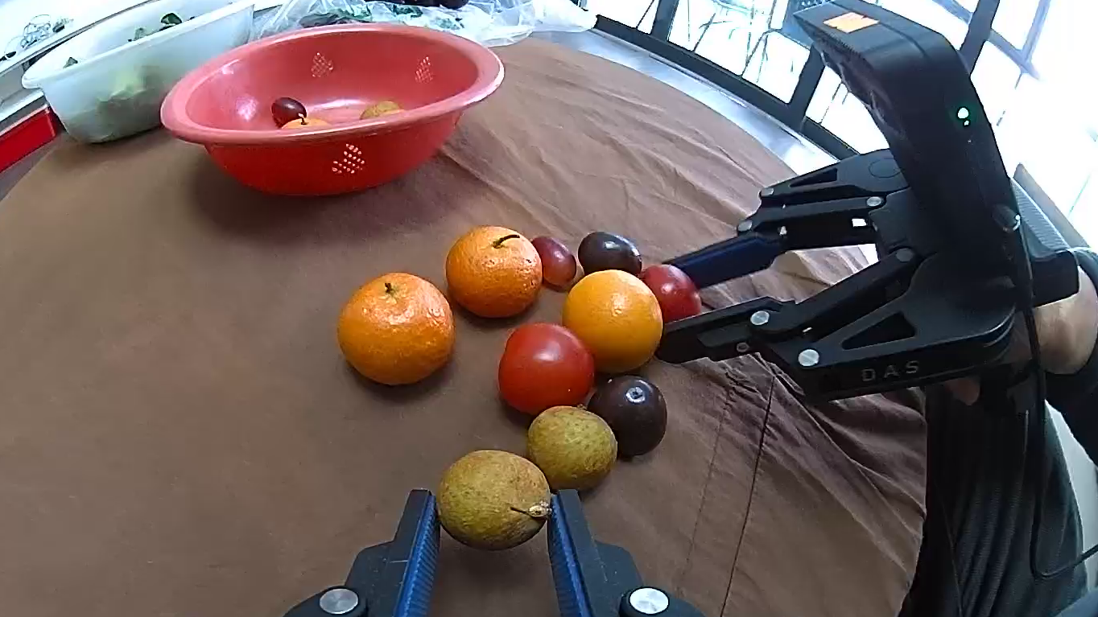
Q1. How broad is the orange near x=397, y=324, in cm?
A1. approximately 4.0 centimetres

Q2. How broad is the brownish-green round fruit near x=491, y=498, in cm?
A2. approximately 2.7 centimetres

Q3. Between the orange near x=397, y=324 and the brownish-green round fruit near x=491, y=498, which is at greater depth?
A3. the orange

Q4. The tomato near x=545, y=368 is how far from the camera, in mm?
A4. approximately 163 millimetres

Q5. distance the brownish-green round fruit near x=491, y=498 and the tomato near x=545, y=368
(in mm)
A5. approximately 63 millimetres

